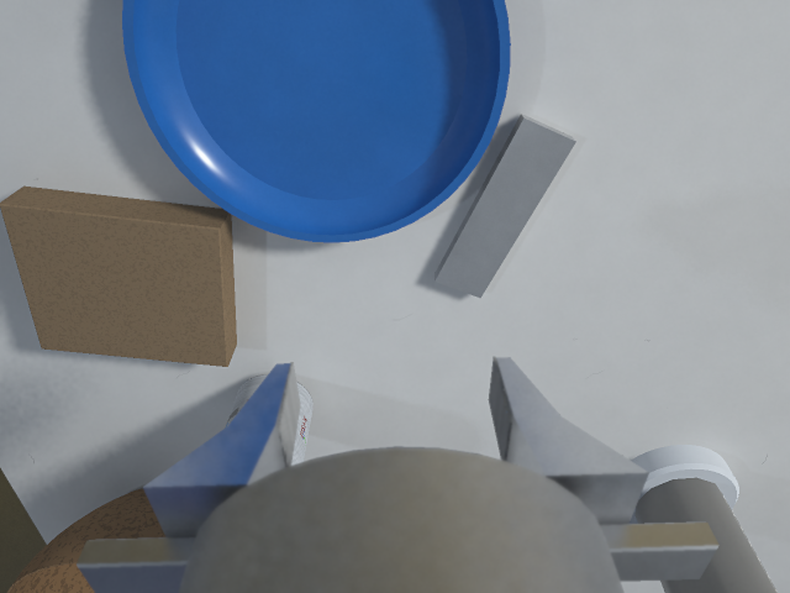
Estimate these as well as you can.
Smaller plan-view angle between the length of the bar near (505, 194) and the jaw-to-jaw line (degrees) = 66°
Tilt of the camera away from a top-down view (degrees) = 34°
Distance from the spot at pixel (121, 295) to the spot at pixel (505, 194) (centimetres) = 22 cm
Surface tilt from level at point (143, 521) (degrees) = 69°
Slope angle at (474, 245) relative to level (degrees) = 0°
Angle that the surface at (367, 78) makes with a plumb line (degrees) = 90°
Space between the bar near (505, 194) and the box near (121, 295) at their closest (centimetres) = 12 cm
